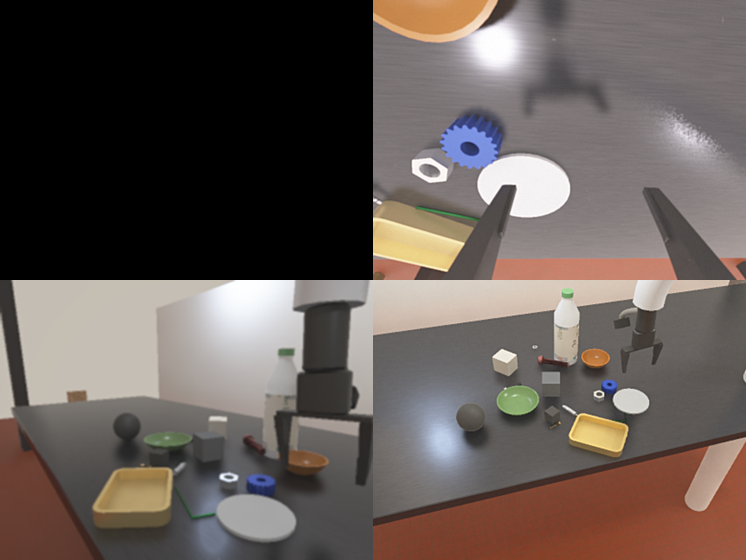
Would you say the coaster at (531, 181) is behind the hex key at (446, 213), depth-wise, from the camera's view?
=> no
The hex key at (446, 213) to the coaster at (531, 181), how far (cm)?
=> 11.2 cm
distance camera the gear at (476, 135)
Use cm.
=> 12.5 cm
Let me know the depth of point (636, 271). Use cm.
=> 193.9 cm
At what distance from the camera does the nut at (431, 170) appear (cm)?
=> 15.5 cm
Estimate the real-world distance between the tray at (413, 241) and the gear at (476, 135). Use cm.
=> 21.5 cm
